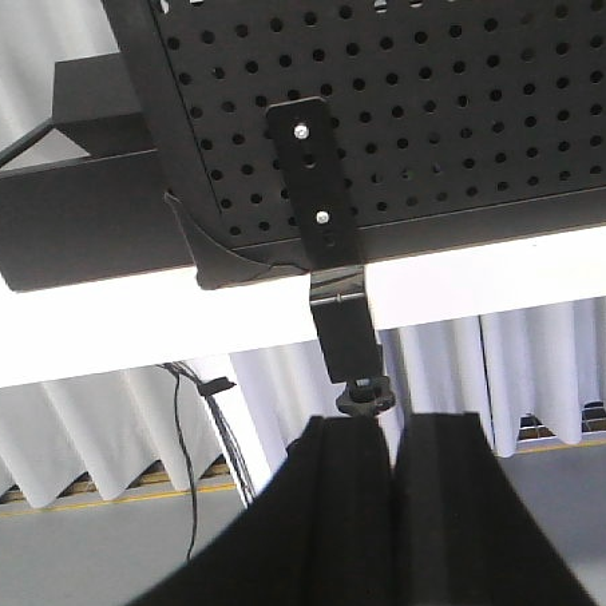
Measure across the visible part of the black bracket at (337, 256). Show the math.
True size ≈ 2.8 cm
Edges: (311, 263), (360, 251)
Apparent size = √((360 - 311)² + (263 - 251)²) = 50 px
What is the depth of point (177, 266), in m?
0.403
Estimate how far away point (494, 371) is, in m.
1.256
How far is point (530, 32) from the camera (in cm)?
30.3
